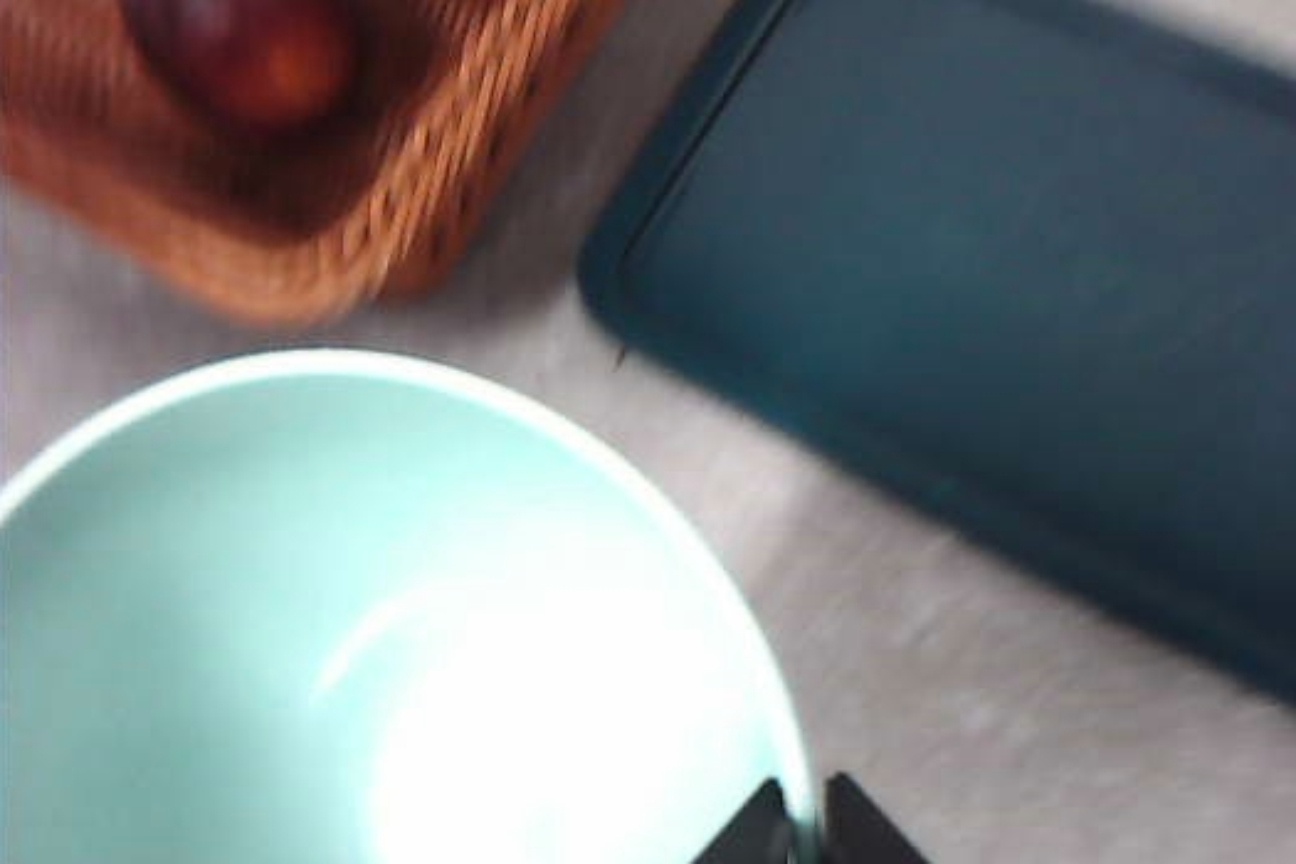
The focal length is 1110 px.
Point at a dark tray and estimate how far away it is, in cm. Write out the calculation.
Location: (1191, 327)
Edges: (1000, 548), (1250, 63)
Apparent size = √((1250 - 1000)² + (548 - 63)²) = 546 px
Real size ≈ 15.6 cm
Depth = focal length · real size / apparent size = 1110 · 15.6 / 546 = 31.7 cm
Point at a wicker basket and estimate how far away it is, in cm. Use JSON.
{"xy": [265, 218], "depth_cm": 34.2}
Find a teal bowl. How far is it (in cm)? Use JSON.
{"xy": [383, 692], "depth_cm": 17.7}
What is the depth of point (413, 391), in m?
0.136
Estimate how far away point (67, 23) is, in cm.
34.7
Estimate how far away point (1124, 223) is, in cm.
30.7
